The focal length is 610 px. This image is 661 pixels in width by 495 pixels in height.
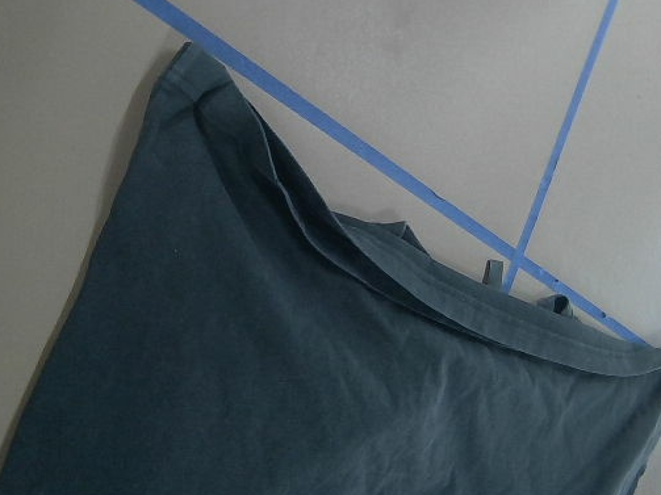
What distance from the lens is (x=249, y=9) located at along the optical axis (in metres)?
0.336

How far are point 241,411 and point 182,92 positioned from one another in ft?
0.585

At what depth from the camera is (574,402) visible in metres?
0.522

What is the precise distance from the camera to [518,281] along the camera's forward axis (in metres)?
0.473

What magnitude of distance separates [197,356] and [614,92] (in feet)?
1.339

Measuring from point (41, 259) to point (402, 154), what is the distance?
227 millimetres

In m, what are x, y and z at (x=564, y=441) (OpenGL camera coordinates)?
(0.198, -0.165, -0.518)

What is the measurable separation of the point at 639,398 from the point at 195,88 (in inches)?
19.26

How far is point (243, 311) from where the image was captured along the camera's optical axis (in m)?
0.344

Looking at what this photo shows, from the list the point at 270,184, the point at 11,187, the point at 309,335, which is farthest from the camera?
the point at 309,335

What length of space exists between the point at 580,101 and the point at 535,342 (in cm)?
19.5

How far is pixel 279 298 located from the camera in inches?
14.00

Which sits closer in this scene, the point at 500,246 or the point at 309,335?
the point at 309,335

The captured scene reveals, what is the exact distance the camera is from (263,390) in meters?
0.354

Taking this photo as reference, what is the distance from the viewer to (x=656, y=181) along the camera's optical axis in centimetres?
56.4

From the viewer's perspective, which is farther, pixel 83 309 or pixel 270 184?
pixel 270 184

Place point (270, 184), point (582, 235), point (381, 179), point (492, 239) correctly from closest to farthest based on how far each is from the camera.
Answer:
1. point (270, 184)
2. point (381, 179)
3. point (492, 239)
4. point (582, 235)

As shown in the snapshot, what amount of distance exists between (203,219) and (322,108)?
0.102m

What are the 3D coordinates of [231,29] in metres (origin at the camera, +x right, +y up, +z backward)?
(-0.053, 0.118, -0.332)

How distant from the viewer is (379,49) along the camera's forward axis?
0.385 metres

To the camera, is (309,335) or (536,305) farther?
(536,305)

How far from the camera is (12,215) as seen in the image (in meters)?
0.280

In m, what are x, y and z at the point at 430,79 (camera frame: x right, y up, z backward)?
(0.066, 0.111, -0.409)
